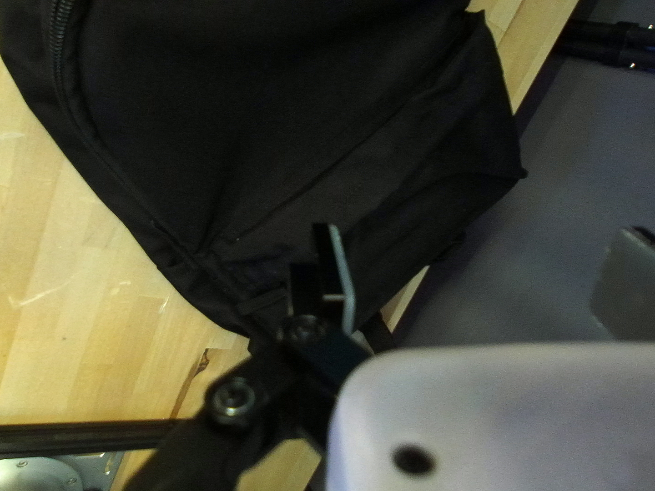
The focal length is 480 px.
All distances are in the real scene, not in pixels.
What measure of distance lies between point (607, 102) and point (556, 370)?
66.5cm

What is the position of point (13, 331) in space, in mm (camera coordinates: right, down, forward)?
(-250, 69, 359)

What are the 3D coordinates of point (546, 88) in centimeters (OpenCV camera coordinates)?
(30.2, -21.8, 69.2)

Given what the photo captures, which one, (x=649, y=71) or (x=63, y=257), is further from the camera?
(x=649, y=71)

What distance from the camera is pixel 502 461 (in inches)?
2.59

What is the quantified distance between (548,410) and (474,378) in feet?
0.03

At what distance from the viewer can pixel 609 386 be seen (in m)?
0.08

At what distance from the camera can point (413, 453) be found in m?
0.07

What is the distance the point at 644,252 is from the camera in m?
0.14

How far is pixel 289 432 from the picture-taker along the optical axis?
0.10 meters

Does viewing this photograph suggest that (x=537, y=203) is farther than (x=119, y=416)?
Yes

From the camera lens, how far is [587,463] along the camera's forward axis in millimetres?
66

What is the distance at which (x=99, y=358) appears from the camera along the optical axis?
411 millimetres

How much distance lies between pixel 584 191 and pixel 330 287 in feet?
2.04

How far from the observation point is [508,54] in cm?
48.3

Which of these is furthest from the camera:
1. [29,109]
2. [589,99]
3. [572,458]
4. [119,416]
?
[589,99]

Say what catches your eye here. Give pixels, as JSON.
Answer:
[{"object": "black fabric backpack", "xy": [285, 119]}]

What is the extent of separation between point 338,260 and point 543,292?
0.61 metres
